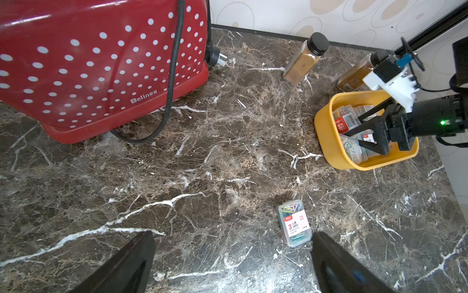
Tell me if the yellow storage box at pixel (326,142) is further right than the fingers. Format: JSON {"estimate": true}
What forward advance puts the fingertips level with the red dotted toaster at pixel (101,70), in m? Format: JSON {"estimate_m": 0.137}
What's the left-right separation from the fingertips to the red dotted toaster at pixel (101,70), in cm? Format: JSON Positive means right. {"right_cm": -14.6}
